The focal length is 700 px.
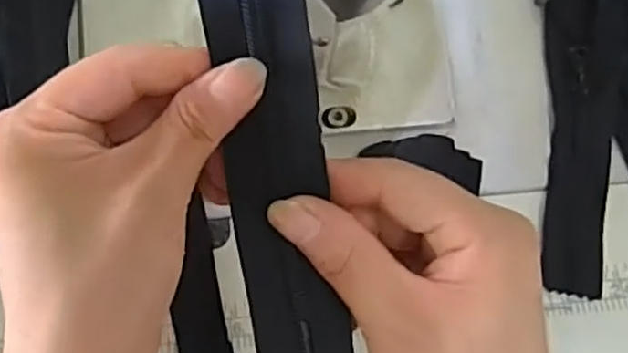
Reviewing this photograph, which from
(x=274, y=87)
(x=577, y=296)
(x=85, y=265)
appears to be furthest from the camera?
(x=577, y=296)

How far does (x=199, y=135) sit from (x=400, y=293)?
8.1 centimetres

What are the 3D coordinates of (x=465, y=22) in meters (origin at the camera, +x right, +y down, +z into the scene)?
(0.085, -0.087, 0.396)

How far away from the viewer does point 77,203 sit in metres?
0.206

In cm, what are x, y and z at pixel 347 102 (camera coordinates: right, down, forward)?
(1.7, -4.0, 37.4)

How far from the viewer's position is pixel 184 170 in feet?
0.724

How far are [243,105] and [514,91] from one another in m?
0.218

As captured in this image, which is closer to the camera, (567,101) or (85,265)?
(85,265)

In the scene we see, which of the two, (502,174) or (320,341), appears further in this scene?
(502,174)

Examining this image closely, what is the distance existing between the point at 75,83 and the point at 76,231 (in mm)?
46

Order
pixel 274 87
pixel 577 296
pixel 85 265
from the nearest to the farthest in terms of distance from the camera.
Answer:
pixel 85 265, pixel 274 87, pixel 577 296

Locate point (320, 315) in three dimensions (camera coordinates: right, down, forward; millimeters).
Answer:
(2, 46, 238)

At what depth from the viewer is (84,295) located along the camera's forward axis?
20.2 centimetres

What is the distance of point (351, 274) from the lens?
0.229 m

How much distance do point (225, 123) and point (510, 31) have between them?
0.230 metres

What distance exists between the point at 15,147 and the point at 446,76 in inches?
9.62

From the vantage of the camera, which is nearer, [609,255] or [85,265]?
[85,265]

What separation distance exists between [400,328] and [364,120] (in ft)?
0.564

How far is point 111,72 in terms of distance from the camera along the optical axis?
217 millimetres

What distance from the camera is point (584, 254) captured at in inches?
14.89

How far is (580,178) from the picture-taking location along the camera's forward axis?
1.263 feet

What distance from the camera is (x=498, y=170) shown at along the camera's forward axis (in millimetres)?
386

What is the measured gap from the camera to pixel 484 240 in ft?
0.722
